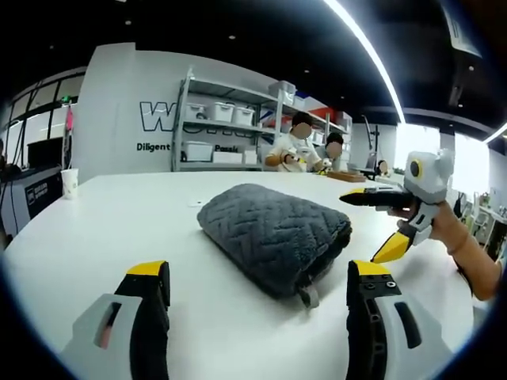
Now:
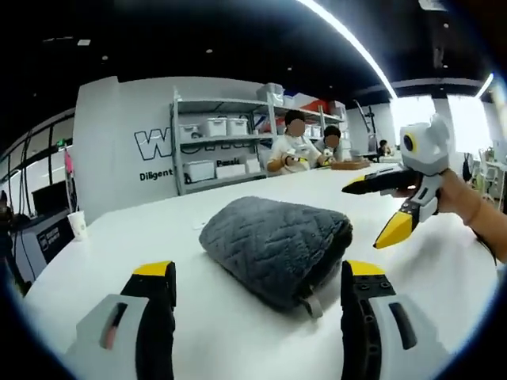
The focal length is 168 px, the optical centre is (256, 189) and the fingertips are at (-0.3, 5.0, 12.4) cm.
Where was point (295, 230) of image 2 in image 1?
[304, 222]
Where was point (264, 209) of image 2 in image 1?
[271, 198]
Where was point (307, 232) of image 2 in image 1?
[315, 226]
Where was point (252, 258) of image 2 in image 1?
[258, 241]
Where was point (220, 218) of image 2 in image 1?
[223, 199]
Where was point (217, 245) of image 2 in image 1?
[219, 225]
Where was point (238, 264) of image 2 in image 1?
[242, 246]
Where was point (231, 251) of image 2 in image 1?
[235, 232]
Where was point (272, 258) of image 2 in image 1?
[280, 244]
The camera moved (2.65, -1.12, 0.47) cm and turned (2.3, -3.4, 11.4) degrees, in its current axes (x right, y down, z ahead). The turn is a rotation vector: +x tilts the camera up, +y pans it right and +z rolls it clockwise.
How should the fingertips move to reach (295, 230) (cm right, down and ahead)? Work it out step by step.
Same point in image 1: (304, 222)
Lens distortion: small
Corrected for the turn = (304, 222) rotated by (-2.3, 3.4, -11.4) degrees = (322, 218)
Parallax in x = 322 − 295 = 27 px
Pixels from centre = 322 − 256 = 66 px
Depth = (focal length × move right − pixels from centre × move ahead) / parallax = (168 × 2.65 − 66 × 0.47) / 27 = (445.2 − 31.02) / 27 = 414.18 / 27 = 15.3 cm
Right of the camera ≈ 3.7 cm
Down from the camera ≈ 4.0 cm
From the fingertips = (right, down, depth) − fingertips = (3.7, 4.0, 15.3) − (-0.3, 5.0, 12.4) = (4.0, -1.0, 2.9) cm
Between the fingers? no
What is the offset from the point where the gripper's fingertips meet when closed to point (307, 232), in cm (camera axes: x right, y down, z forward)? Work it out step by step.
Same point in image 1: (315, 226)
Lens distortion: small
Corrected for the turn = (315, 226) rotated by (-2.3, 3.4, -11.4) degrees = (334, 220)
Parallax in x = 334 − 307 = 27 px
Pixels from centre = 334 − 256 = 78 px
Depth = (focal length × move right − pixels from centre × move ahead) / parallax = (168 × 2.65 − 78 × 0.47) / 27 = (445.2 − 36.66) / 27 = 408.54 / 27 = 15.1 cm
Right of the camera ≈ 4.8 cm
Down from the camera ≈ 4.2 cm
From the fingertips = (right, down, depth) − fingertips = (4.8, 4.2, 15.1) − (-0.3, 5.0, 12.4) = (5.1, -0.8, 2.7) cm
Between the fingers? no
